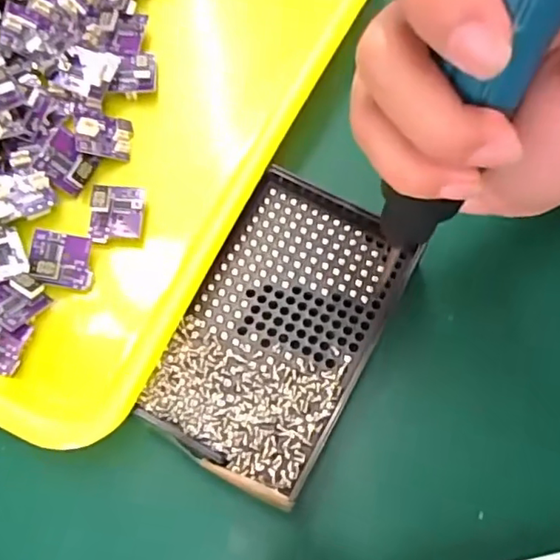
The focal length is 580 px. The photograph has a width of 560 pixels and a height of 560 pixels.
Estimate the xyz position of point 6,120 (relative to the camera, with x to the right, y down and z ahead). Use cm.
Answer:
(-13.3, -7.7, 29.0)

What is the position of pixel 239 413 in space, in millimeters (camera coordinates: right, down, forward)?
(-18, 58, 250)

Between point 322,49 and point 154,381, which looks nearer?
point 154,381

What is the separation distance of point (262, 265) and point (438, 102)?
13.8cm

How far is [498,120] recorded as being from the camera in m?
0.163

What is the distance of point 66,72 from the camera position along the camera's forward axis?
1.030 feet

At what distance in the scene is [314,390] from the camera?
255 millimetres

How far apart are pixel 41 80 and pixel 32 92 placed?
0.023m

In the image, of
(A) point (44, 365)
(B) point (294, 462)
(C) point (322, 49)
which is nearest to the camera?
(B) point (294, 462)

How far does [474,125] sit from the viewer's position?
0.525ft

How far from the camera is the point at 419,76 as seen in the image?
0.158m

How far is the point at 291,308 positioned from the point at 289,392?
40 mm

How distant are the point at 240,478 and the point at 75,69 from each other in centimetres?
22.8

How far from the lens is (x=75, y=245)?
284mm

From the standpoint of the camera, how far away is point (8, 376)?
260 millimetres

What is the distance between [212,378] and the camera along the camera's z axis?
0.256m

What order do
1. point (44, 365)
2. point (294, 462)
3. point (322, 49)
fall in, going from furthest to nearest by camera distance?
point (322, 49), point (44, 365), point (294, 462)

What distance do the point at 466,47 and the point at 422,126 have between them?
0.025 meters

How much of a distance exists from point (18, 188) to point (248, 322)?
0.434 feet

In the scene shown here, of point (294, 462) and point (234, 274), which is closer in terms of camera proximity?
point (294, 462)

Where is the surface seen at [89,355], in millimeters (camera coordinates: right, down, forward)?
(-89, 35, 270)

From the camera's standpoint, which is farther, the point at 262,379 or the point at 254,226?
the point at 254,226

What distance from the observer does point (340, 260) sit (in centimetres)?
28.3
